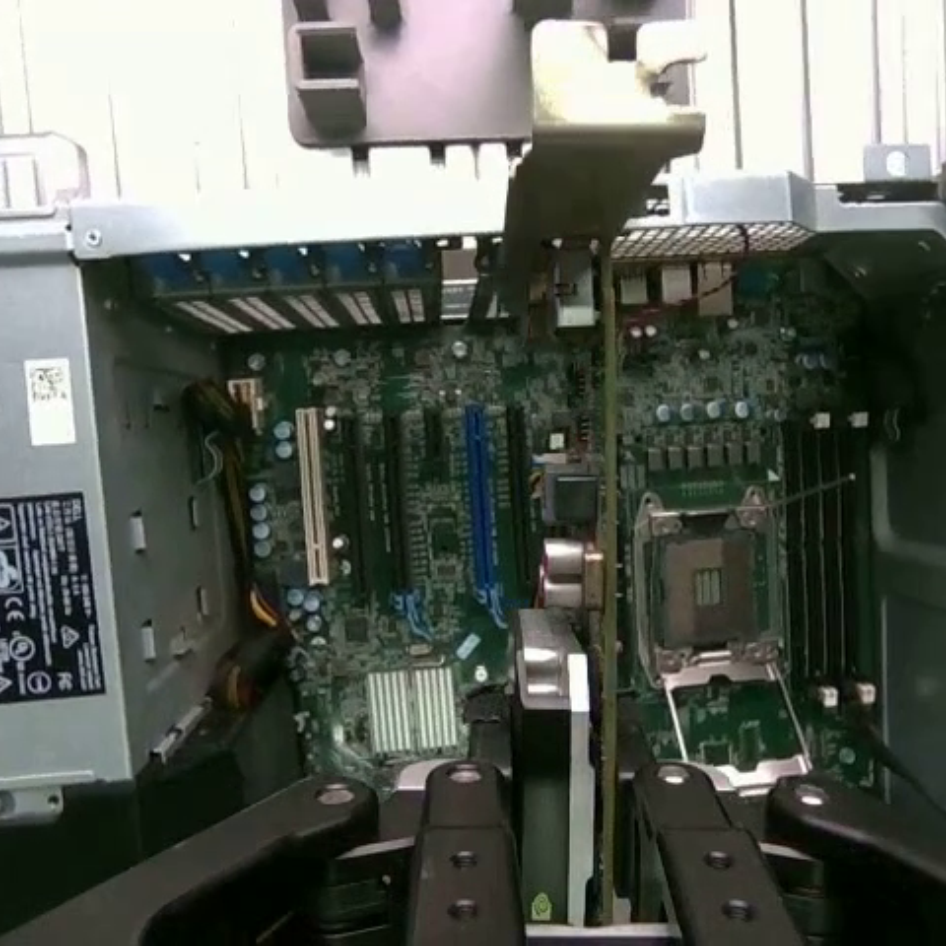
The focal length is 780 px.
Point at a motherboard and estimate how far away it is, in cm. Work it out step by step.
Location: (418, 454)
Edges: (250, 541), (843, 522)
Size in pixels = sqrt((843 - 250)^2 + (541 - 522)^2) = 593 px
Actual size: about 30.5 cm
Distance = focal length * actual size / size in pixels = 780 * 30.5 / 593 = 40.1 cm
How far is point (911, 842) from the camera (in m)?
0.089
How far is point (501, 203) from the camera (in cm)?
23.9
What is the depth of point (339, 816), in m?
0.094
